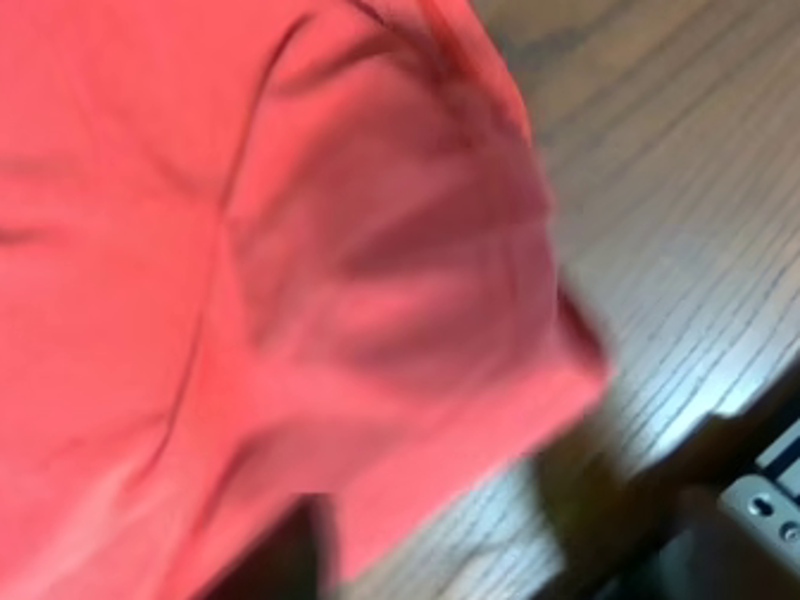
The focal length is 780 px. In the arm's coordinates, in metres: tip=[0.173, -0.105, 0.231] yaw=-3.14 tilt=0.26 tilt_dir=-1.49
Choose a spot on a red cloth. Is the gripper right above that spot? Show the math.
Red cloth: at (155, 291)
Going straight down, the gripper lands at: (516, 257)
Error right in the picture ~ -0.160 m
Error up in the picture ~ -0.018 m
Picture right, in the arm's axes = (cos(yaw), sin(yaw)) = (cos(-3.14), sin(-3.14)) = (-1.000, -0.002)
Picture up, in the arm's axes = (-sin(yaw), cos(yaw)) = (0.002, -1.000)
Move = error right * picture right + error up * picture up = -0.160 * (-1.000, -0.002) + (-0.018) * (0.002, -1.000) = (0.160, 0.018) m
Goal = tip + move = (0.173, -0.105) + (0.160, 0.018) = (0.333, -0.087) m
Distance to move = sqrt(0.160**2 + 0.018**2) = 0.161 m
Lined up (within 0.02 m)? 0.161 >= 0.02, so no
